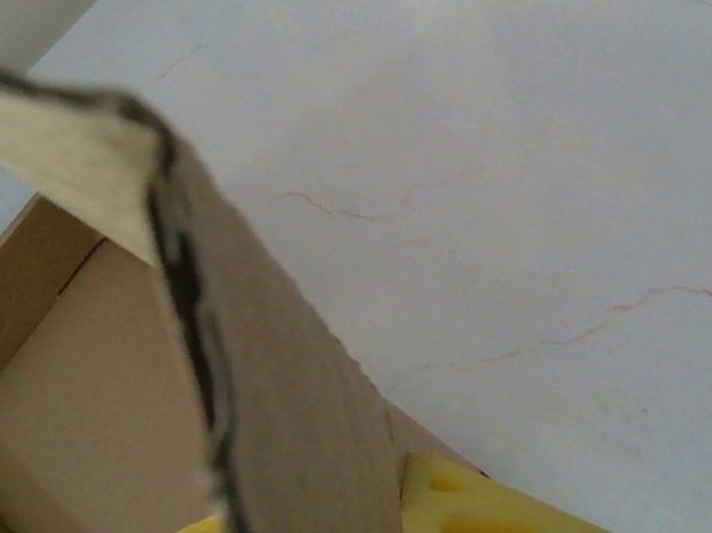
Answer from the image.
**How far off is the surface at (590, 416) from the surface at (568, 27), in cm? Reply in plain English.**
Close to 24.7 cm.

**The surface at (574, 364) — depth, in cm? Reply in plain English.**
It's about 27.2 cm away.

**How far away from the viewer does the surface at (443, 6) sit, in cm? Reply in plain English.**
Its depth is about 41.9 cm.

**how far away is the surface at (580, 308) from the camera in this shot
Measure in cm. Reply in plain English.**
28.2 cm, roughly.

